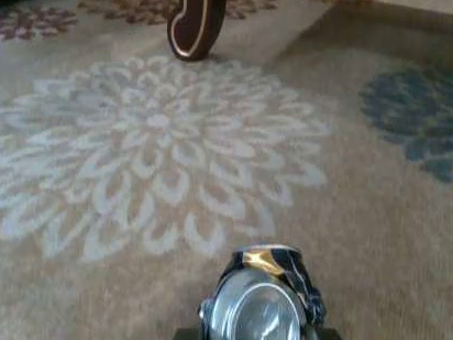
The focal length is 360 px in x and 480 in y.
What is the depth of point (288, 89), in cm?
56.5
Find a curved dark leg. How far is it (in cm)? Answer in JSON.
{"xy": [196, 21], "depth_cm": 60.8}
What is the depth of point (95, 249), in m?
0.31
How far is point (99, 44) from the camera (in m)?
0.69
